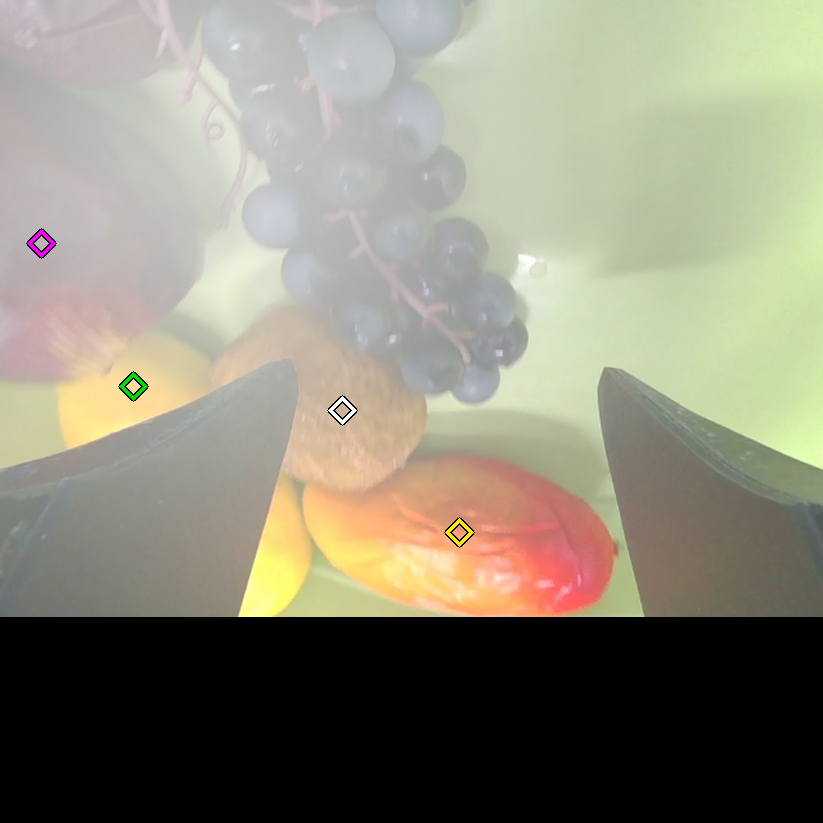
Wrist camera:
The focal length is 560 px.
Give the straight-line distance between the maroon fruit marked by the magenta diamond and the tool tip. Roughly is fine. 10 cm
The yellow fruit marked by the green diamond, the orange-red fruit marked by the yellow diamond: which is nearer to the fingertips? The orange-red fruit
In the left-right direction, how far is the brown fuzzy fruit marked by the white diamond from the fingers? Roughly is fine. Left 3 cm
